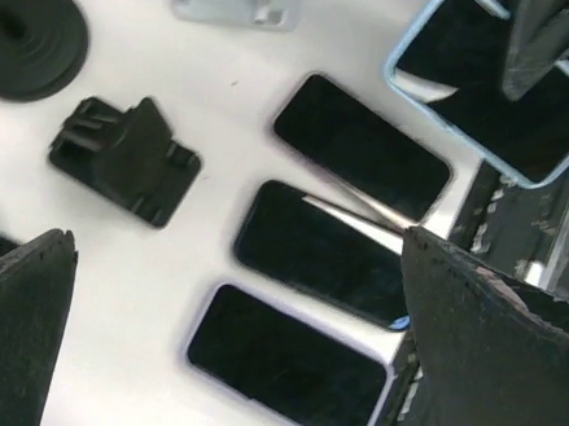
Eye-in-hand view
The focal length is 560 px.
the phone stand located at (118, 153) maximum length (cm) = 10.8
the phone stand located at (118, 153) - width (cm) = 7.0
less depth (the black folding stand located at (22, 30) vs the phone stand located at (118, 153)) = phone stand
